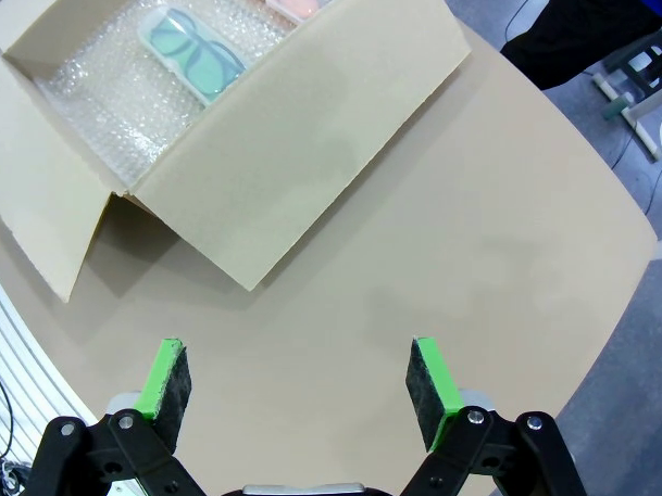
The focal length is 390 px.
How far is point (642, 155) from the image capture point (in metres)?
1.386

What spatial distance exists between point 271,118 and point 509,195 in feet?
0.814

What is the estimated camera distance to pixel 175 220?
0.923 ft

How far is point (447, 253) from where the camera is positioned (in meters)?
0.362

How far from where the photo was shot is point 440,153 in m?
0.375

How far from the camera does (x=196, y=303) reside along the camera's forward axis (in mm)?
343

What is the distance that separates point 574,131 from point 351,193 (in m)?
0.285

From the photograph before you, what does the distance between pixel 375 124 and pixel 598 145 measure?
1547 millimetres

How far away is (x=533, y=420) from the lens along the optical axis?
0.300ft

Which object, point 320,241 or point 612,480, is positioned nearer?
point 320,241

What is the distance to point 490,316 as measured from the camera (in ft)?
1.169

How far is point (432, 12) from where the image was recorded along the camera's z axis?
1.088ft

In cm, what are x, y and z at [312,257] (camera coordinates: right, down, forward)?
(-1.7, 0.9, 35.4)

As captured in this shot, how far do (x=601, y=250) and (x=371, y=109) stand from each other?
303 millimetres

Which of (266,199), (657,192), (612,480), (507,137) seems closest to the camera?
(266,199)

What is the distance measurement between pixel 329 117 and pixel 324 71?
0.040 meters

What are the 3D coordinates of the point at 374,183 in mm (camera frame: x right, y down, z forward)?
(41, -61, 367)

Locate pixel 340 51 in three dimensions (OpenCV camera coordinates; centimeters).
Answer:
(0.9, -16.5, 30.1)

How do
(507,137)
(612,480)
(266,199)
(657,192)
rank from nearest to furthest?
(266,199) → (507,137) → (612,480) → (657,192)

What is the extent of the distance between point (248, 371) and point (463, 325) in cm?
20.5

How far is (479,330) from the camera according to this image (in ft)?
1.161

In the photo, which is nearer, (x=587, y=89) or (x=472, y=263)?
(x=472, y=263)
